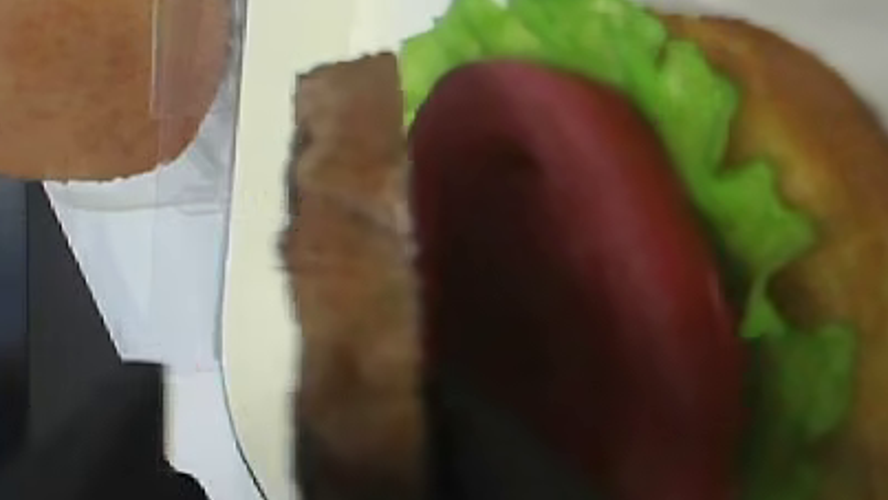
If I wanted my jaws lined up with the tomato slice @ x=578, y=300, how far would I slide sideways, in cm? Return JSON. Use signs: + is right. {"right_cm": 3.4}
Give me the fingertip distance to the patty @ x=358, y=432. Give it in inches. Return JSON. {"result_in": 0.8}
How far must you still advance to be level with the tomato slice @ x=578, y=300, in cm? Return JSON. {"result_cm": 1.6}
